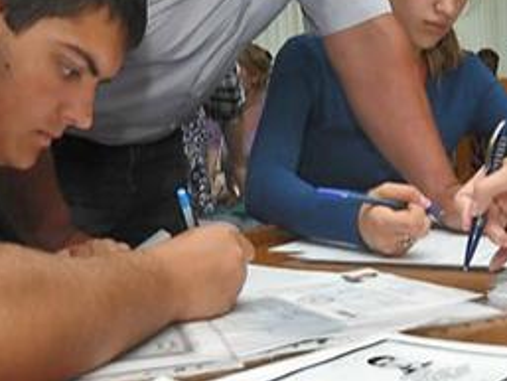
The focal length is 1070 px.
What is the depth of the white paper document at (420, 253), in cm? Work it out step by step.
Edge pixels: (273, 246), (493, 254)
True size ≈ 29.3 cm
Apparent size = √((493 − 273)² + (254 − 246)²) = 220 px
Distance = focal length × true size ÷ apparent size = 1070 × 29.3 ÷ 220 = 142.5 cm
